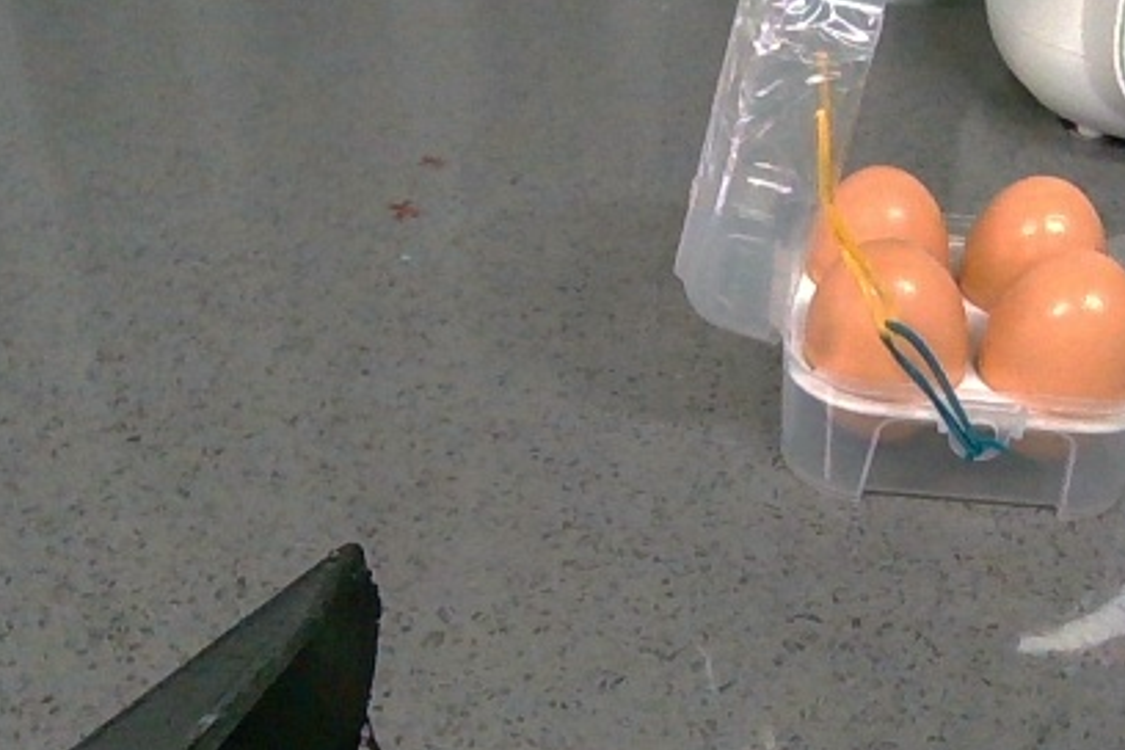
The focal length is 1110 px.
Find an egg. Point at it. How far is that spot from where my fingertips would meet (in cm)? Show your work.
Where the fingertips would meet: pixel (822, 587), depth ≈ 10.2 cm
Egg: pixel (1068, 332), depth ≈ 26.4 cm
Forward = object depth - fingertip depth = 26.4 - 10.2 = 16.2 cm
Right of the fingertips ≈ 7.3 cm
Down from the fingertips ≈ -2.7 cm
Distance = √(forward² + right² + down²) = √(16.2² + 7.3² + (-2.7)²) = 18.0 cm
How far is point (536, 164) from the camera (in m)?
0.471
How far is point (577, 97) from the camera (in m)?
0.549
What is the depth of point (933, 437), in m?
0.271
